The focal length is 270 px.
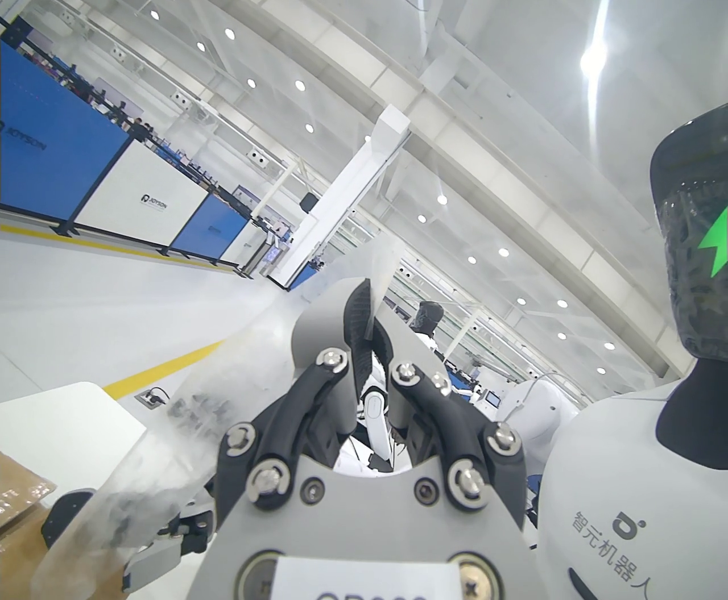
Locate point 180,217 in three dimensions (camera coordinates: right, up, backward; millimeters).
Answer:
(-2356, 1016, -3250)

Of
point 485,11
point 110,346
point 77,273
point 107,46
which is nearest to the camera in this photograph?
point 110,346

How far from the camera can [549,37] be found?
16.444ft

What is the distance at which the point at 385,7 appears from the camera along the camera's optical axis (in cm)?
619.4

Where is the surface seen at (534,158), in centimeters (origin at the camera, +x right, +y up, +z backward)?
(430.7, 375.7, -701.6)

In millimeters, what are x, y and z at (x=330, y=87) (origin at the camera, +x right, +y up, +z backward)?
(-1219, 6132, -7628)

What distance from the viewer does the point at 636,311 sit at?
726.1cm

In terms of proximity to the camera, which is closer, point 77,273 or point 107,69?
point 77,273

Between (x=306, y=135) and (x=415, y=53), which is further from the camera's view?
(x=306, y=135)

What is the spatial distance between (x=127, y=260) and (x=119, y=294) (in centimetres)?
75.3

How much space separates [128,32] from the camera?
22.337 feet

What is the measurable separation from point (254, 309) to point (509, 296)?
879.2 cm

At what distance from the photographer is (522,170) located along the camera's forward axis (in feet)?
23.08

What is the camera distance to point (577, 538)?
0.700 ft

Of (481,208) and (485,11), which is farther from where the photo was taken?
(481,208)

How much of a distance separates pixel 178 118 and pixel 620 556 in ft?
34.38

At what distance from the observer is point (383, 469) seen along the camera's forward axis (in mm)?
1776

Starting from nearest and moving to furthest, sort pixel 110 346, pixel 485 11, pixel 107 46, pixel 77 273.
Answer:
pixel 110 346
pixel 77 273
pixel 485 11
pixel 107 46

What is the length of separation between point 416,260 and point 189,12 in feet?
32.48

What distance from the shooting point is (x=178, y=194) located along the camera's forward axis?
2.99 meters

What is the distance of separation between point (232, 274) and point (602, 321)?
1028.5 cm

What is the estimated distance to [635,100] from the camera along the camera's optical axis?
4.69 m

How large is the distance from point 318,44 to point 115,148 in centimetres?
688.4
